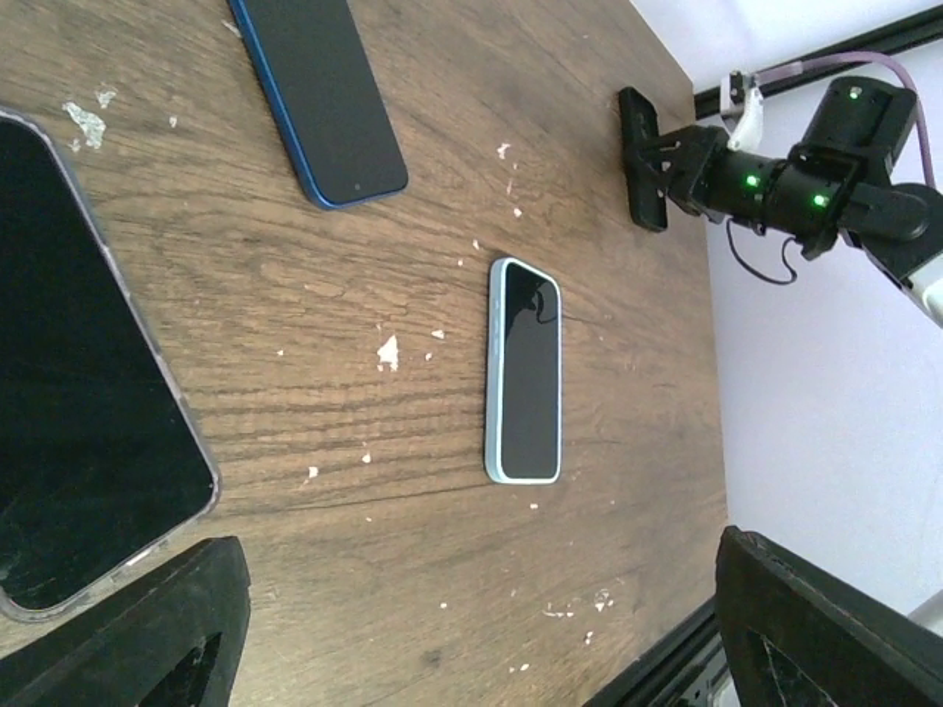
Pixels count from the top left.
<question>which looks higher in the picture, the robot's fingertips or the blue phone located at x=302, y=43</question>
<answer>the blue phone located at x=302, y=43</answer>
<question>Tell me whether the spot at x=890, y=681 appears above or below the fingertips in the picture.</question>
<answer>below</answer>
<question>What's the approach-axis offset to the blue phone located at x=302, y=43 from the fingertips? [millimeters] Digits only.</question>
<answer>243</answer>
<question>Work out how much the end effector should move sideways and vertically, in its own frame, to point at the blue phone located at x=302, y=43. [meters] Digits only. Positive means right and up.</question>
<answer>(-0.085, 0.093)</answer>
